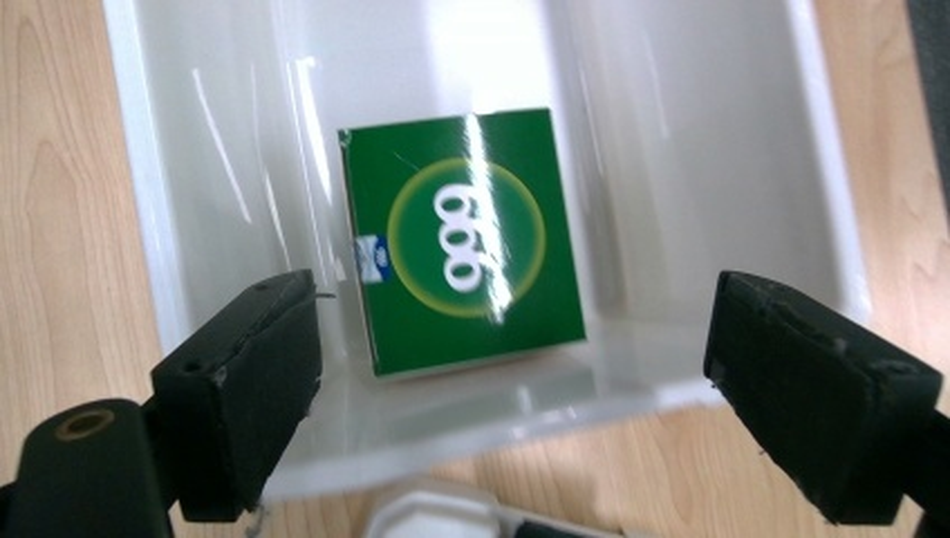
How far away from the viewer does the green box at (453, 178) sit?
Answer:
Maybe 17.1 cm.
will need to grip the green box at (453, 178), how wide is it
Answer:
About 7.4 cm, judging by the image.
